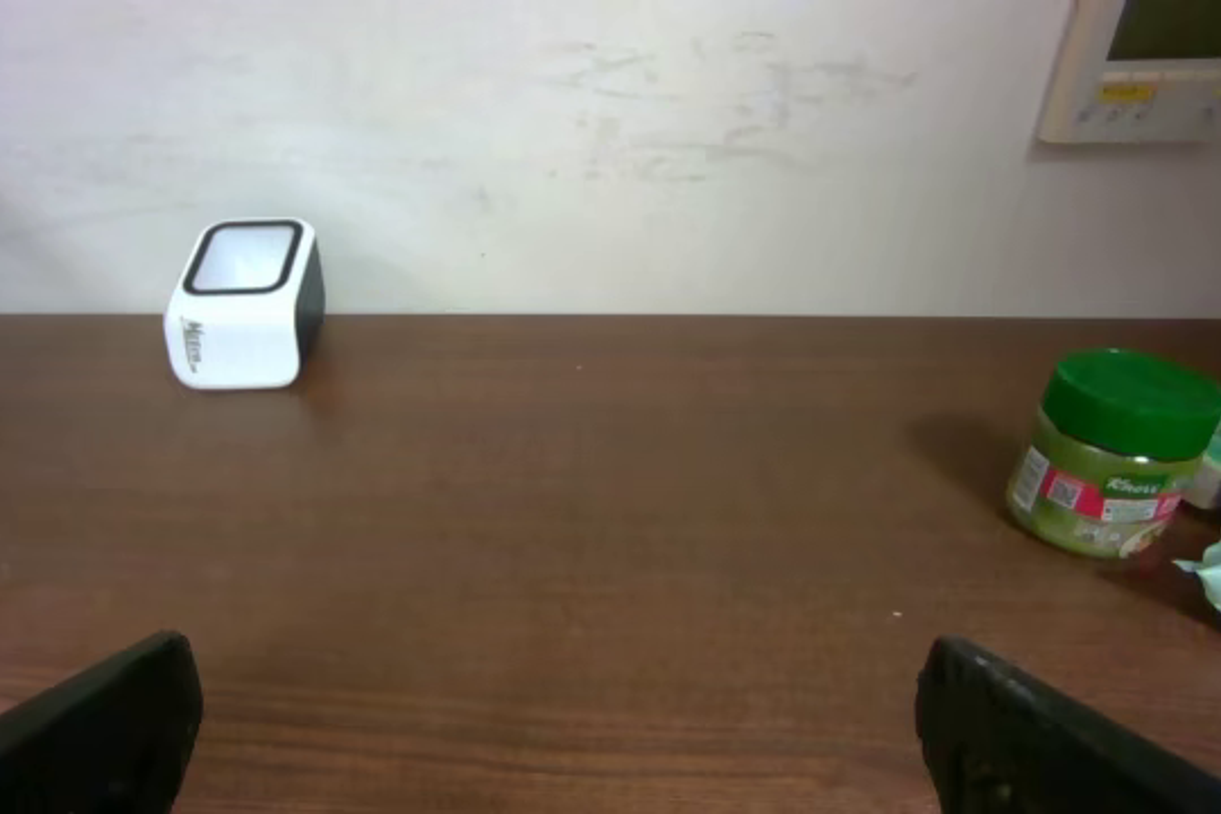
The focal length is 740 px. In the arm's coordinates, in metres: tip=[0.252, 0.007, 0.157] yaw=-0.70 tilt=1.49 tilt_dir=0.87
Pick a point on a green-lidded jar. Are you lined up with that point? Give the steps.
Green-lidded jar: pixel (1131, 410)
Spot straight below the gripper: below the image
Error right in the image ≈ 0.249 m
Error up in the image ≈ 0.211 m
Image right, in the arm's axes = (cos(yaw), sin(yaw)) = (cos(-0.70), sin(-0.70)) = (0.765, -0.644)
Image up, in the arm's axes = (-sin(yaw), cos(yaw)) = (0.644, 0.765)
Move = error right × image right + error up × image up = 0.249 × (0.765, -0.644) + 0.211 × (0.644, 0.765) = (0.326, 0.001) m
New position = tip + move = (0.252, 0.007) + (0.326, 0.001) = (0.578, 0.008) m
Distance to move = √(0.326² + 0.001²) = 0.326 m
Lined up (within 0.02 m)? 0.326 ≥ 0.02, so no
